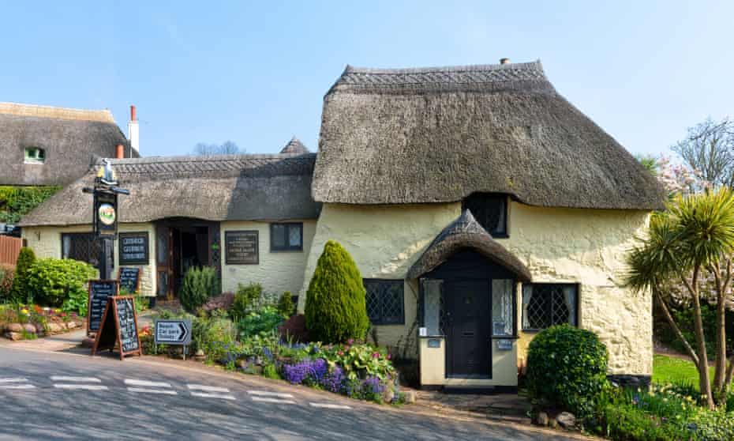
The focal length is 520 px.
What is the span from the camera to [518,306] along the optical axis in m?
12.4

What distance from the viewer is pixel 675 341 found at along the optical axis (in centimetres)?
1595

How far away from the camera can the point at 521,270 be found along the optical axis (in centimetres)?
1112

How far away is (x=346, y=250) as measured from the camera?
13008 mm

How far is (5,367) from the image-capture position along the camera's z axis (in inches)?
352

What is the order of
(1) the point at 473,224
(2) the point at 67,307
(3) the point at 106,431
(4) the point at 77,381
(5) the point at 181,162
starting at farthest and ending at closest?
(5) the point at 181,162 > (2) the point at 67,307 > (1) the point at 473,224 > (4) the point at 77,381 > (3) the point at 106,431

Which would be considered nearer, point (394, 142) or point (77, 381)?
point (77, 381)

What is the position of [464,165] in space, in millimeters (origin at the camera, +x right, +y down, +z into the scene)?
(2389, -1345, 12805)

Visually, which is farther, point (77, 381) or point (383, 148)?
point (383, 148)

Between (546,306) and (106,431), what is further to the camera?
(546,306)

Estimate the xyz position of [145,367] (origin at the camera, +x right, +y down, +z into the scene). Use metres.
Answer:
(-4.08, 2.70, 9.62)

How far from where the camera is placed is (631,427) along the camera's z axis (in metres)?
8.85

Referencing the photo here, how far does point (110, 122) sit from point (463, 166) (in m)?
21.0

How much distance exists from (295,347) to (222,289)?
529 cm

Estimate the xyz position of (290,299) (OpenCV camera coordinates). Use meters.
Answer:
(-2.07, 2.15, 14.16)

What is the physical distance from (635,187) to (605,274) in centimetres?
218

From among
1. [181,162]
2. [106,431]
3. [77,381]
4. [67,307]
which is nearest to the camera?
[106,431]

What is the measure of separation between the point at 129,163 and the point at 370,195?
929 centimetres

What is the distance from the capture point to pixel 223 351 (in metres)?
10.6

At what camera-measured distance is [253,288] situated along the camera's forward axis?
575 inches

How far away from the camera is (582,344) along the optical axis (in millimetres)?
9328

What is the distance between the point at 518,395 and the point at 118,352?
27.2ft

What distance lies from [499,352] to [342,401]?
3.84 m
